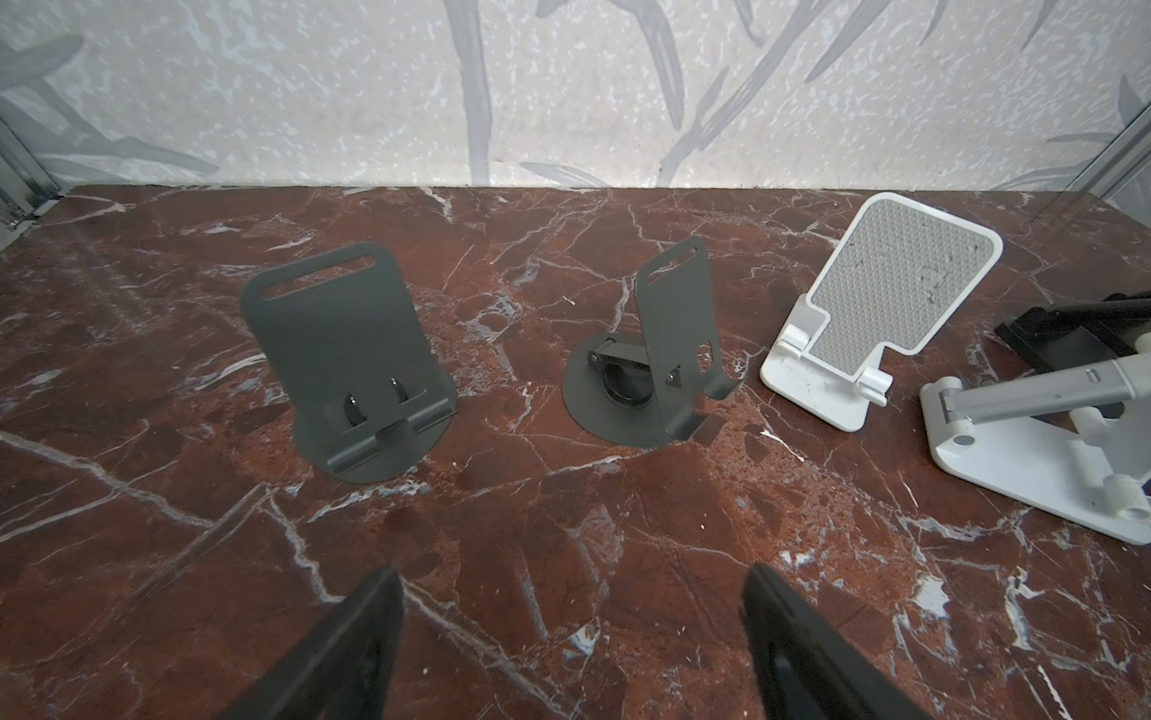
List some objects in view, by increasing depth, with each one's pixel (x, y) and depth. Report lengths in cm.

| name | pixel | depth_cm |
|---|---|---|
| dark gray phone stand | [341, 330] | 17.0 |
| white phone stand | [902, 266] | 22.0 |
| dark gray phone stand | [626, 390] | 25.0 |

